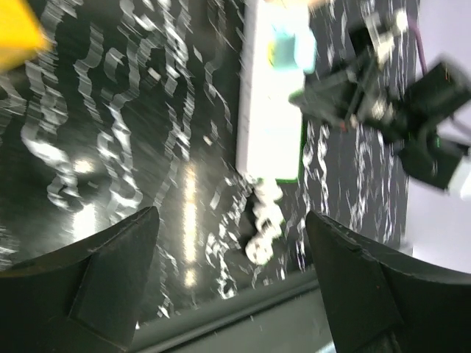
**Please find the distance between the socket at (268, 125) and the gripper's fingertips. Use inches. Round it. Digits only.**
9

